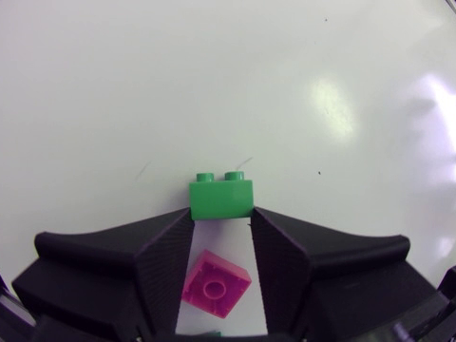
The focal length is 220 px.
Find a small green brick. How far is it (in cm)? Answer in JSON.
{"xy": [221, 198], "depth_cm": 10.4}
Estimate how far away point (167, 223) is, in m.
0.07
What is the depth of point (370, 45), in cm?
16.5
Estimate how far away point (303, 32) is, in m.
0.16
